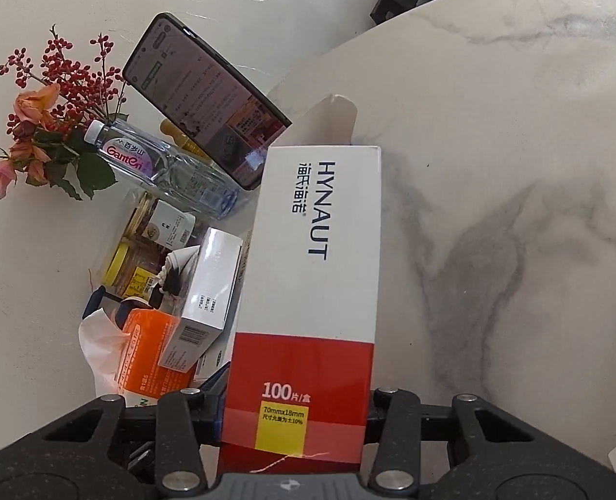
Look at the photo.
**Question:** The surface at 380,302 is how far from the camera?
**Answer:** 20.4 centimeters

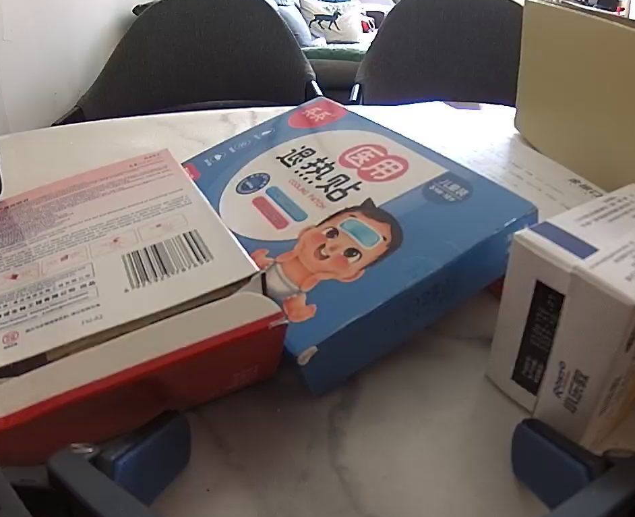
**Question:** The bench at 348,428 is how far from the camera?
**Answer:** 15.5 centimeters

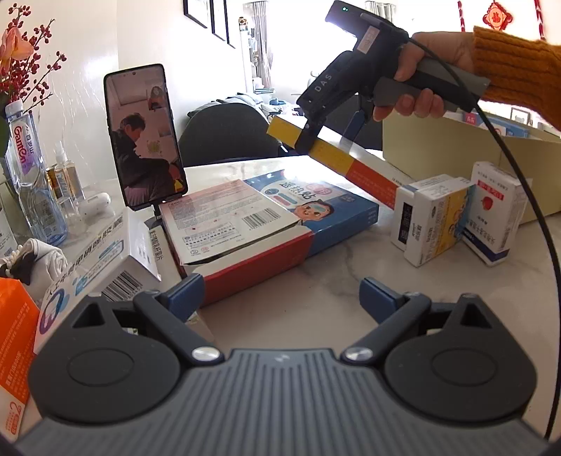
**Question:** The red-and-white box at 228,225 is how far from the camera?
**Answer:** 21.6 centimeters

